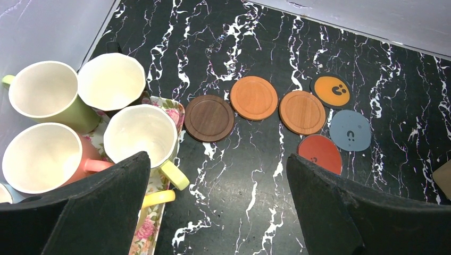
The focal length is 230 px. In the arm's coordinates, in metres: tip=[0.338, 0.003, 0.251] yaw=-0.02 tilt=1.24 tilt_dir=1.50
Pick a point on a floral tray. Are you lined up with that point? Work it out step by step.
Floral tray: pixel (146, 235)
Where the gripper would land if lowered vertically: (200, 191)
Error right in the picture ~ -0.078 m
Error up in the picture ~ -0.064 m
Picture right, in the arm's axes = (cos(yaw), sin(yaw)) = (cos(-0.02), sin(-0.02)) = (1.000, -0.020)
Picture up, in the arm's axes = (-sin(yaw), cos(yaw)) = (0.020, 1.000)
Move = error right * picture right + error up * picture up = -0.078 * (1.000, -0.020) + (-0.064) * (0.020, 1.000) = (-0.079, -0.062) m
Goal = tip + move = (0.338, 0.003) + (-0.079, -0.062) = (0.259, -0.059) m
Distance to move = sqrt((-0.079)**2 + (-0.062)**2) = 0.100 m
Lined up (within 0.02 m)? 0.100 >= 0.02, so no
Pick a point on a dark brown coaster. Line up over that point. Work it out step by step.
Dark brown coaster: pixel (209, 112)
Where the gripper would land if lowered vertically: (200, 191)
Error right in the picture ~ 0.011 m
Error up in the picture ~ 0.135 m
Picture right, in the arm's axes = (cos(yaw), sin(yaw)) = (cos(-0.02), sin(-0.02)) = (1.000, -0.020)
Picture up, in the arm's axes = (-sin(yaw), cos(yaw)) = (0.020, 1.000)
Move = error right * picture right + error up * picture up = 0.011 * (1.000, -0.020) + 0.135 * (0.020, 1.000) = (0.014, 0.135) m
Goal = tip + move = (0.338, 0.003) + (0.014, 0.135) = (0.352, 0.138) m
Distance to move = sqrt(0.014**2 + 0.135**2) = 0.136 m
Lined up already (within 0.02 m)? 0.136 >= 0.02, so no
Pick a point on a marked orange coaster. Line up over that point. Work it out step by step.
Marked orange coaster: pixel (254, 98)
Where the gripper would land if lowered vertically: (200, 191)
Error right in the picture ~ 0.095 m
Error up in the picture ~ 0.169 m
Picture right, in the arm's axes = (cos(yaw), sin(yaw)) = (cos(-0.02), sin(-0.02)) = (1.000, -0.020)
Picture up, in the arm's axes = (-sin(yaw), cos(yaw)) = (0.020, 1.000)
Move = error right * picture right + error up * picture up = 0.095 * (1.000, -0.020) + 0.169 * (0.020, 1.000) = (0.098, 0.167) m
Goal = tip + move = (0.338, 0.003) + (0.098, 0.167) = (0.436, 0.170) m
Distance to move = sqrt(0.098**2 + 0.167**2) = 0.194 m
Lined up already (within 0.02 m)? 0.194 >= 0.02, so no
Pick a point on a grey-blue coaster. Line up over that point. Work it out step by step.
Grey-blue coaster: pixel (350, 132)
Where the gripper would land if lowered vertically: (200, 191)
Error right in the picture ~ 0.281 m
Error up in the picture ~ 0.112 m
Picture right, in the arm's axes = (cos(yaw), sin(yaw)) = (cos(-0.02), sin(-0.02)) = (1.000, -0.020)
Picture up, in the arm's axes = (-sin(yaw), cos(yaw)) = (0.020, 1.000)
Move = error right * picture right + error up * picture up = 0.281 * (1.000, -0.020) + 0.112 * (0.020, 1.000) = (0.283, 0.106) m
Goal = tip + move = (0.338, 0.003) + (0.283, 0.106) = (0.621, 0.109) m
Distance to move = sqrt(0.283**2 + 0.106**2) = 0.302 m
Lined up already (within 0.02 m)? 0.302 >= 0.02, so no
